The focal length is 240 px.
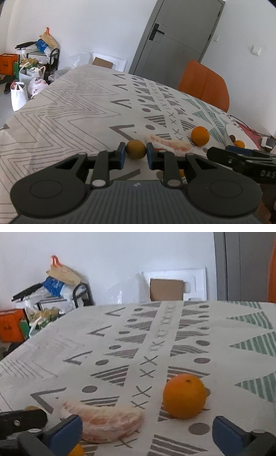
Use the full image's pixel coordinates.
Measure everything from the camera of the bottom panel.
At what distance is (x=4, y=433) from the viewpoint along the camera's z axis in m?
0.154

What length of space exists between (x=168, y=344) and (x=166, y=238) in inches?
56.40

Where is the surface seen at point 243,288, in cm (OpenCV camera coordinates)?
(72.8, -39.5, 151.7)

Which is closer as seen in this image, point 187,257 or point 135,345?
point 135,345

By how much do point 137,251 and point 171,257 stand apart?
258mm

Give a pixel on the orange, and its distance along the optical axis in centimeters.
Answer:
(184, 396), 20.5 centimeters

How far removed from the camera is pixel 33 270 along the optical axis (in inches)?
78.94

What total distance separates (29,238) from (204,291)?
1.577 m

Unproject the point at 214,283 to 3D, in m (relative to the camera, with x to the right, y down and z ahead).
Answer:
(0.536, -0.432, 1.587)

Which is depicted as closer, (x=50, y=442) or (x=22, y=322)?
(x=50, y=442)

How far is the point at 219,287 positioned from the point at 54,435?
1661 millimetres

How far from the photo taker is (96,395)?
264mm

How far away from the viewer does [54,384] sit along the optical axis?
0.295 meters

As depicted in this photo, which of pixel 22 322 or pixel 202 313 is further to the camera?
pixel 22 322

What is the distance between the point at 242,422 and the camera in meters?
0.192

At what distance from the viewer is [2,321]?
89.21 inches

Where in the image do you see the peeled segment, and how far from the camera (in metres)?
(108, 421), 0.203 metres

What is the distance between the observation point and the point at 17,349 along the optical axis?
0.423m

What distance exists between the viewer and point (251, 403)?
0.682ft
